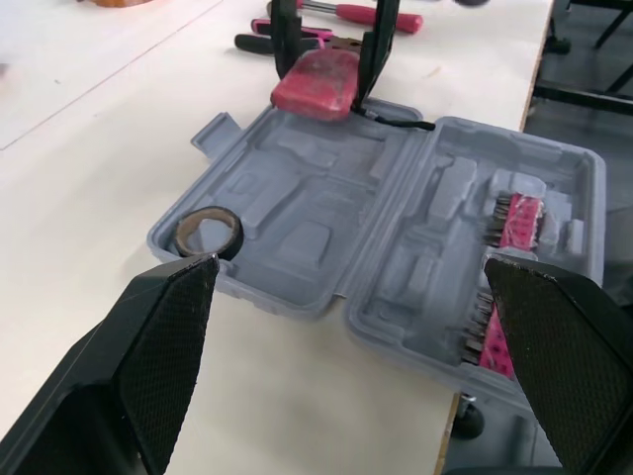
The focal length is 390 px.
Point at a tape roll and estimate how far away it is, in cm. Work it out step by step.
Position in the image: (190, 222)
Edges: (176, 229), (242, 235)
Size in pixels = √((242 − 176)² + (235 − 229)²) = 66 px
Actual size ≈ 4.3 cm
Depth = focal length × actual size ÷ size in pixels = 390 × 4.3 ÷ 66 = 25.4 cm
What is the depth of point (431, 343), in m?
0.203
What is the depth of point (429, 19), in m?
0.452
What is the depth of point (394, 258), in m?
0.233
